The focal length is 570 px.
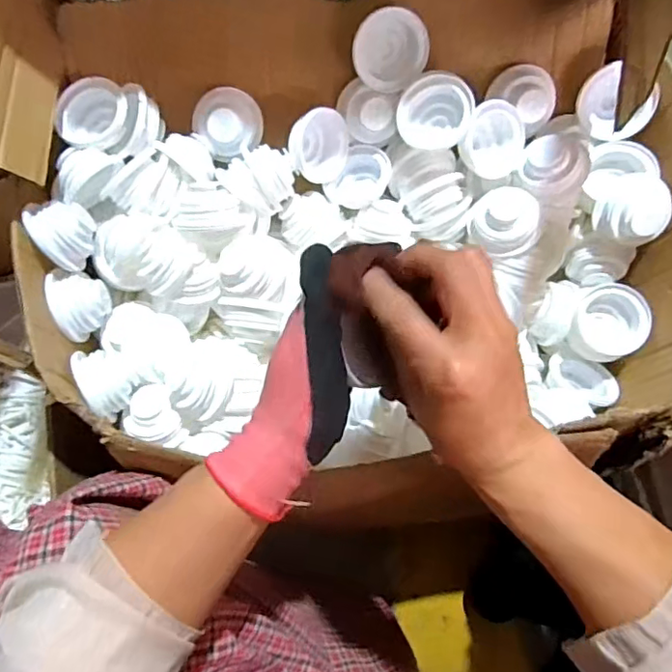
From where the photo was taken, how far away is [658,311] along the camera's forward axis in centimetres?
58.9

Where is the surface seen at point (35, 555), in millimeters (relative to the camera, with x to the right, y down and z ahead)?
(-198, 145, 360)

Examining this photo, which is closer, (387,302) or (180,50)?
(387,302)

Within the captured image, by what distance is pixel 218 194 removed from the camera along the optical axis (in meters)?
0.559

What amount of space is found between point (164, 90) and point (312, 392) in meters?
0.447

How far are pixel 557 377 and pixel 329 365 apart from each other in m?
0.383

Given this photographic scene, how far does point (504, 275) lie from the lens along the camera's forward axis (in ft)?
1.915

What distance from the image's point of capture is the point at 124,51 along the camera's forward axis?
0.572m

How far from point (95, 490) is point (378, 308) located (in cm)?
25.9

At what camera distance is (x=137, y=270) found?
539 mm

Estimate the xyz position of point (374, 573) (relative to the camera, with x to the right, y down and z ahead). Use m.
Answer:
(0.052, 0.339, 0.810)

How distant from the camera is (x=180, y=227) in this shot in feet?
1.818

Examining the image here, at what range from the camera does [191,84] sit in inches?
23.56

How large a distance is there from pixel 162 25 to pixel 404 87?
25.9cm

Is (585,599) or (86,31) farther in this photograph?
(86,31)

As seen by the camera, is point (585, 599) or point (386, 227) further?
point (386, 227)

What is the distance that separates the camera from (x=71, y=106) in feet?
1.798

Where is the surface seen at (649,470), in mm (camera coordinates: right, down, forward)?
(319, 138, 599)

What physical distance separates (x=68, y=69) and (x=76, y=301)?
238 mm

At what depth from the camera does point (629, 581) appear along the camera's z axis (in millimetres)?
300

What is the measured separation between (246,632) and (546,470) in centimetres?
28.3
